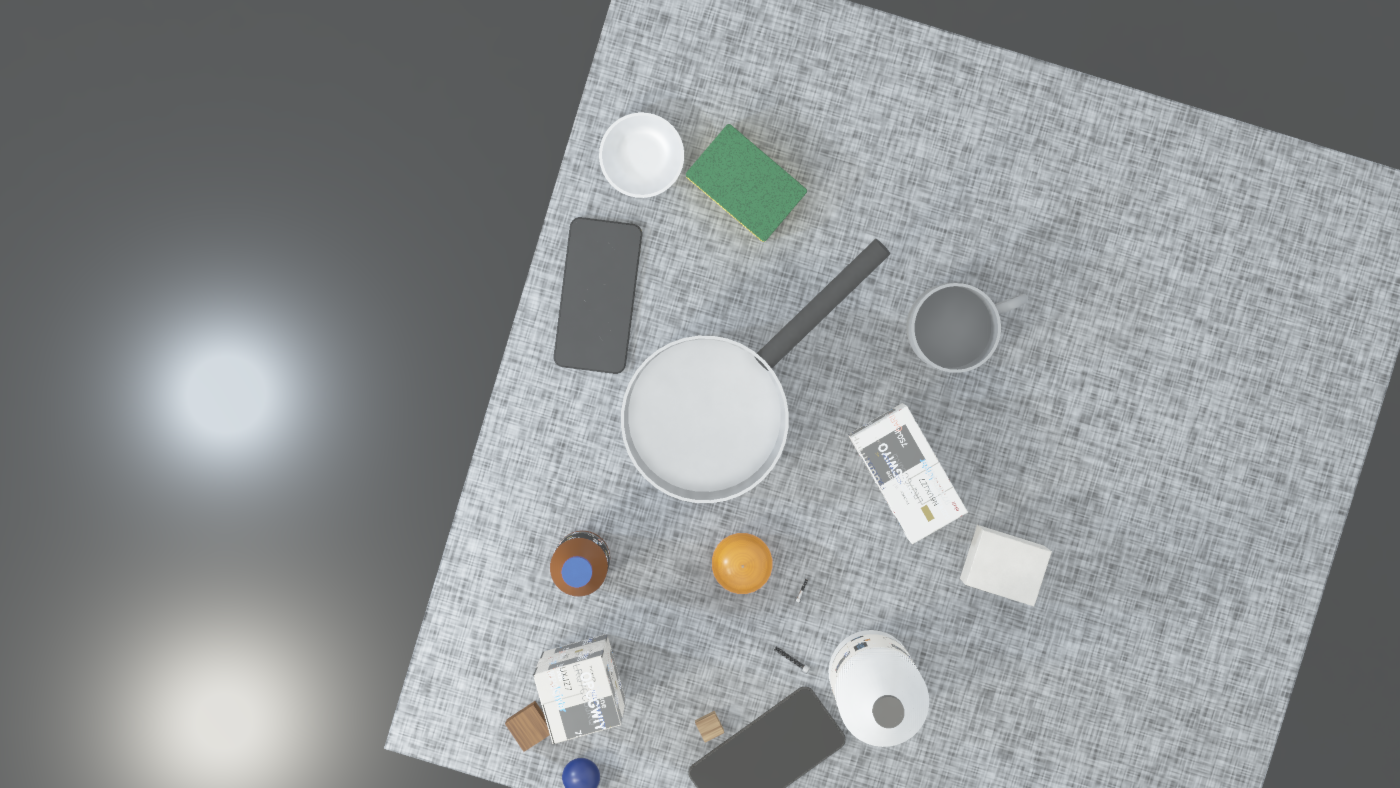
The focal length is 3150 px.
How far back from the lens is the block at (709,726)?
3.27 m

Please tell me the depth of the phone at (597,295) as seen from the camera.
3.27 m

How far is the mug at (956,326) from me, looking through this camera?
3.28 m

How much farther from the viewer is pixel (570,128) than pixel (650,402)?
0.65 m

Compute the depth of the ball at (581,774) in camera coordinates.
3.26 m

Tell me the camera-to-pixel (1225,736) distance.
3.30 m

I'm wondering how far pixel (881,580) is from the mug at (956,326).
0.28 m

